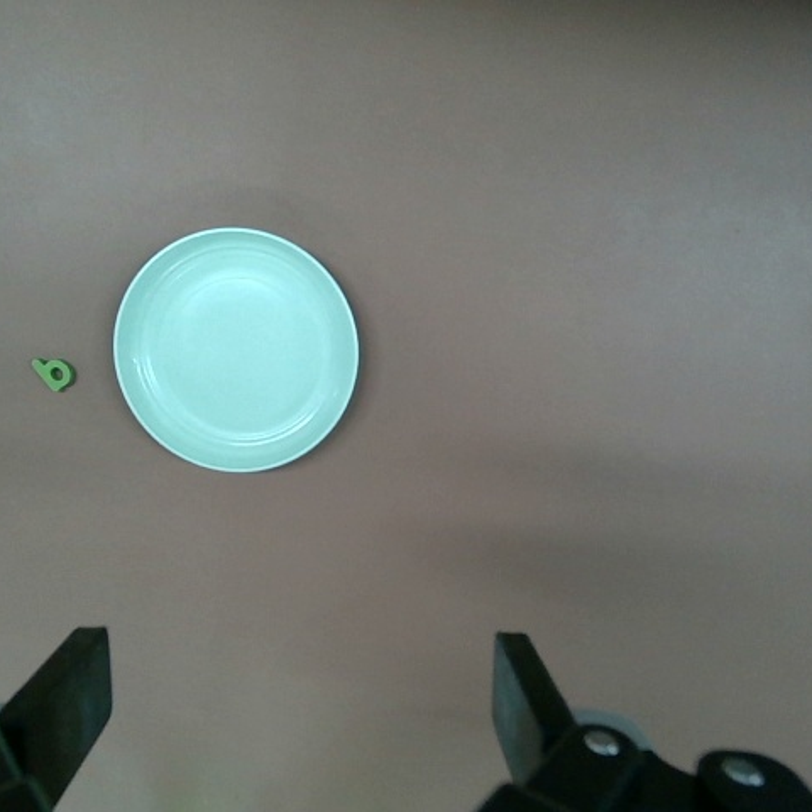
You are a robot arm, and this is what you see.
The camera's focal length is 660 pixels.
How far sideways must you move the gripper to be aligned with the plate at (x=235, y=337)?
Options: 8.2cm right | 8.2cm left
8.2cm left
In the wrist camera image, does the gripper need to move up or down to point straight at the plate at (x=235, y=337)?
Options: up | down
up
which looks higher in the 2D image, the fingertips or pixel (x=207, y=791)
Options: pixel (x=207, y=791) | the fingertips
the fingertips
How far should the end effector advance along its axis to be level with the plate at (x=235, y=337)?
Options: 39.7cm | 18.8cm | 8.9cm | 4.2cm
39.7cm
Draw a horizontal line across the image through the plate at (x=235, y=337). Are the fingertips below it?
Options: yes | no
yes
